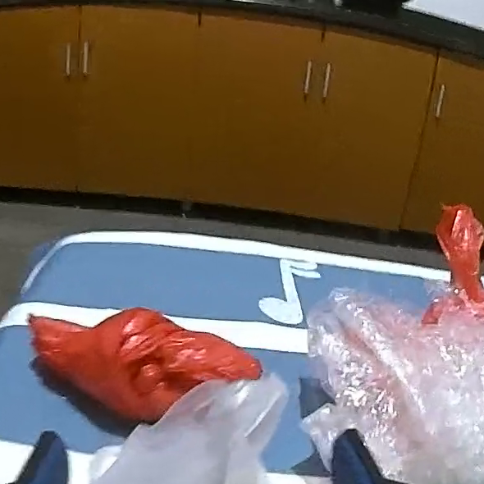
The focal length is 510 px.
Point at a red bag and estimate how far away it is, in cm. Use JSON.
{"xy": [134, 361], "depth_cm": 24.5}
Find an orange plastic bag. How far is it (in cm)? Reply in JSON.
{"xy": [458, 227], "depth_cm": 25.9}
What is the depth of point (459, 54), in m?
1.272
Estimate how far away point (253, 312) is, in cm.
36.1
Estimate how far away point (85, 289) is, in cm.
37.0
